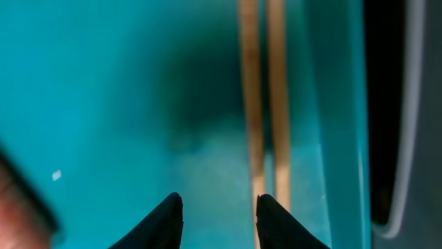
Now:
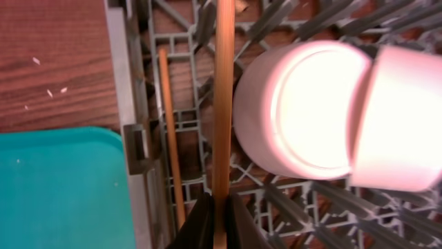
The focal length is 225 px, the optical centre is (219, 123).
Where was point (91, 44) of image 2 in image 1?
out of view
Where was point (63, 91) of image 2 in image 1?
out of view
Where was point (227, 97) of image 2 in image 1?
moved
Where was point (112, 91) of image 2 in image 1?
out of view
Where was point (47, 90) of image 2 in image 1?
out of view
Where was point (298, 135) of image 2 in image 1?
out of view
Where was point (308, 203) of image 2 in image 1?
out of view
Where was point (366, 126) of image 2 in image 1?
out of view
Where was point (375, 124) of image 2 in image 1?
out of view
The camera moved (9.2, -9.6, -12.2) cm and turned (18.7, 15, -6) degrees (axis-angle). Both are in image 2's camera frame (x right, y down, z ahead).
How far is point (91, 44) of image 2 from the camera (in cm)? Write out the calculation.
Same point in image 1: out of view, so can't triangulate
Depth ≈ 21.8 cm
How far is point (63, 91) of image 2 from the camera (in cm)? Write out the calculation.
Same point in image 1: out of view, so can't triangulate
Depth ≈ 21.6 cm
